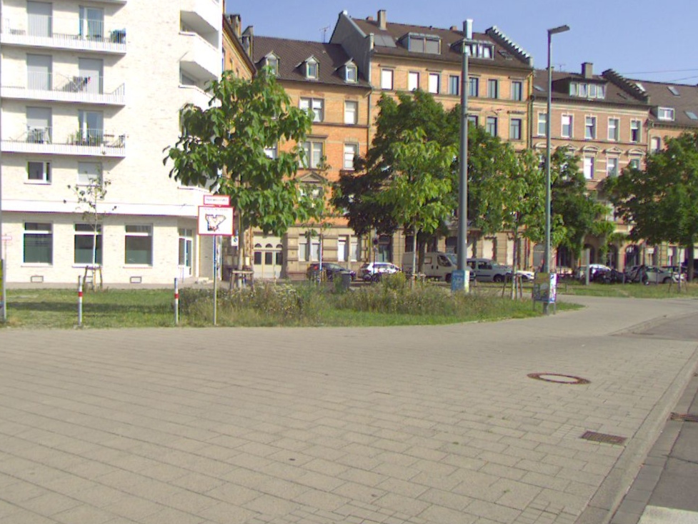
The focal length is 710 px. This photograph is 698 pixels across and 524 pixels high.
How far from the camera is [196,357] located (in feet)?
31.5

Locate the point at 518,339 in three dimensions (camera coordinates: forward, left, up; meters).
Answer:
(14.35, -3.16, -1.43)

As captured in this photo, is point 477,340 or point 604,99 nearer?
point 477,340

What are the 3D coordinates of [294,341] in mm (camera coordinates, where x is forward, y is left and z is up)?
(11852, 922, -1277)

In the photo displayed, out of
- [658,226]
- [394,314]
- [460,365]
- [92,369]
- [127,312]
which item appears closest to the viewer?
[92,369]

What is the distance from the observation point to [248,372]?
866 cm

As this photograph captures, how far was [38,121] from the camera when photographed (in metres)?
36.1

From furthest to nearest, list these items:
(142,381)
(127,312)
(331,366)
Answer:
(127,312) → (331,366) → (142,381)

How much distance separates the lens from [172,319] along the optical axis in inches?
547

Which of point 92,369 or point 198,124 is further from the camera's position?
point 198,124

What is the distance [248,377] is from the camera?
8315 mm

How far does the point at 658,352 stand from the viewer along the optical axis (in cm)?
1380

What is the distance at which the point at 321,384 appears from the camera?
814cm

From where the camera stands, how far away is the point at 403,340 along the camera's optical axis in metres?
12.8

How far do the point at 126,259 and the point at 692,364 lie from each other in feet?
104

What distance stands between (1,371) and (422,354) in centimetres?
618

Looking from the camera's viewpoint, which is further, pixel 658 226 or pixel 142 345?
pixel 658 226

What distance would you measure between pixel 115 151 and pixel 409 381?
1263 inches

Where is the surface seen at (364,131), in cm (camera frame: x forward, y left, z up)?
(6071, -108, 1055)

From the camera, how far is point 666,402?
28.2ft

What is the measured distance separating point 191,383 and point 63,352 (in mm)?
2911

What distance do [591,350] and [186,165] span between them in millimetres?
8960

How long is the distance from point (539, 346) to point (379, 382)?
5.49 meters
